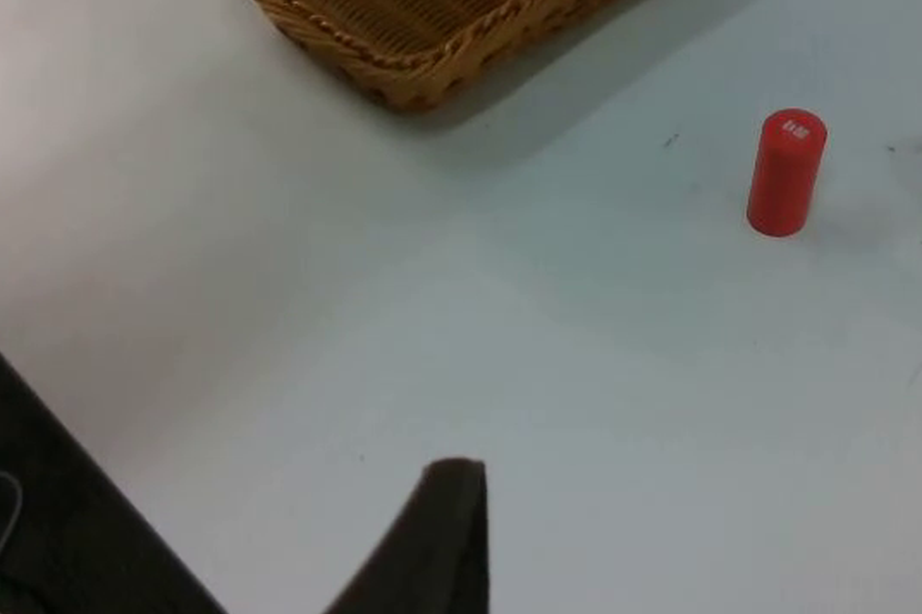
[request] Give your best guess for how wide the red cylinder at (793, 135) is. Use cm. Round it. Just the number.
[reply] 3
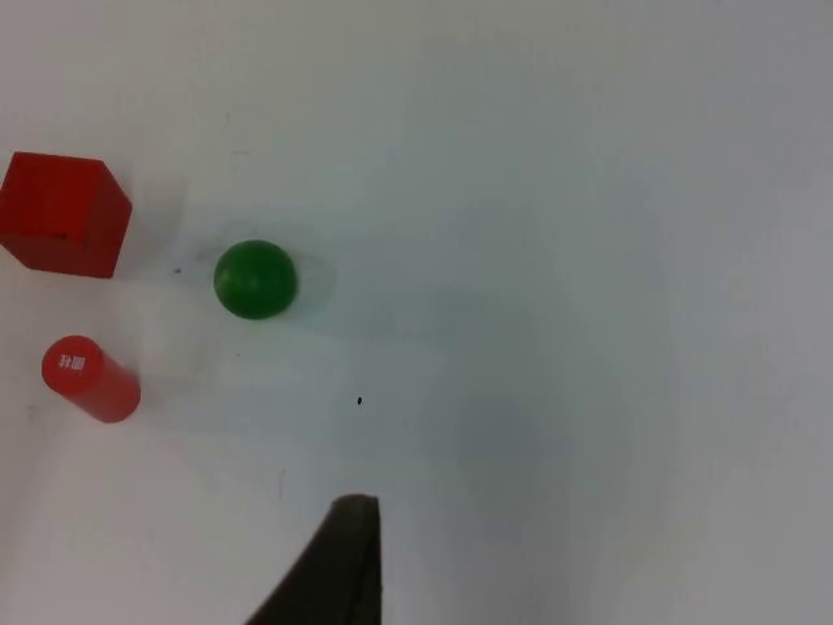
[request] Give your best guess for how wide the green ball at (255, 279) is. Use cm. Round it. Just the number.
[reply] 4
